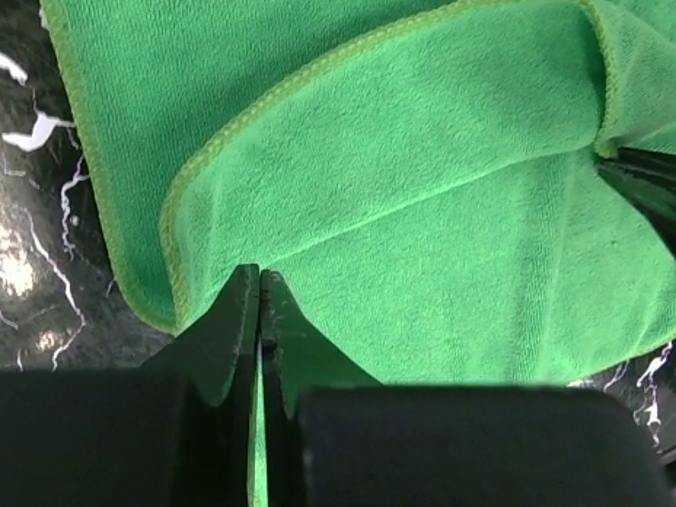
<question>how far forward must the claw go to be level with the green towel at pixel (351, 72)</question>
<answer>approx. 72mm</answer>
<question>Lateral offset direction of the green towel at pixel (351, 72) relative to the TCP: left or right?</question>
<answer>right</answer>
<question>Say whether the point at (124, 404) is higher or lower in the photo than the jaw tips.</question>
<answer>lower</answer>
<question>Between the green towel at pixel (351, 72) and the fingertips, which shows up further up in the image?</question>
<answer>the green towel at pixel (351, 72)</answer>
